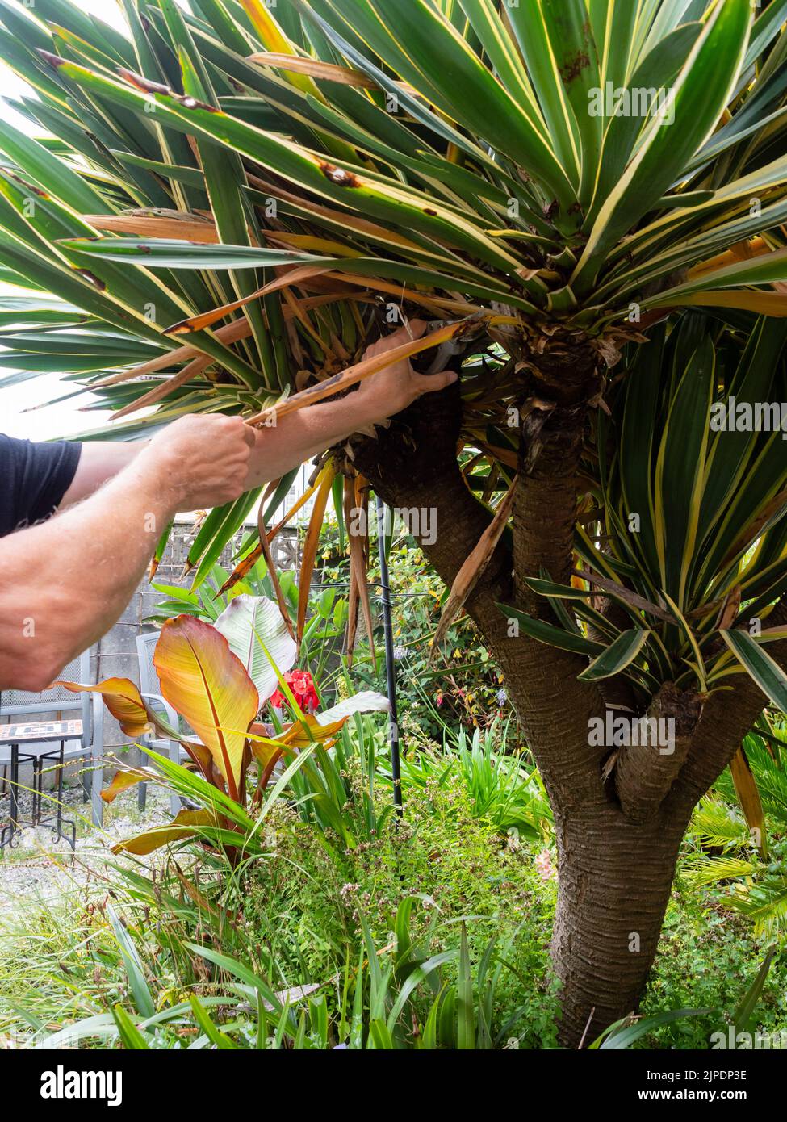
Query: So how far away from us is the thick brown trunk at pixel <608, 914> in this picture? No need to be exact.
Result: About 1.2 m.
